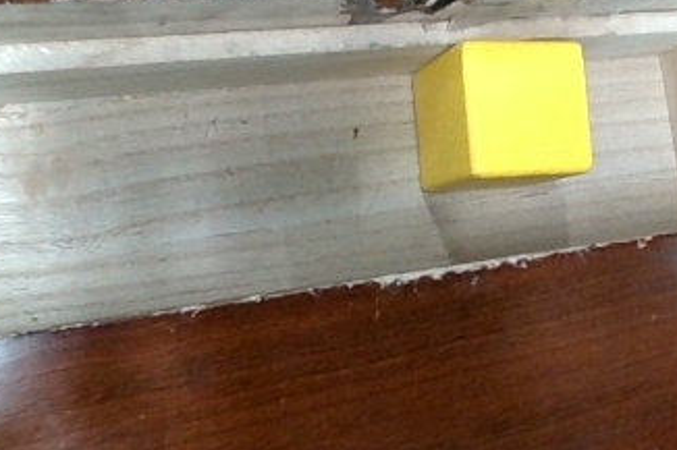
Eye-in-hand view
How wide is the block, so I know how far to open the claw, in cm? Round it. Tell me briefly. About 7 cm.
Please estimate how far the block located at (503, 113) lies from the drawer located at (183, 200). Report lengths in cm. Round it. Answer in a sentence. I'd say 12 cm.
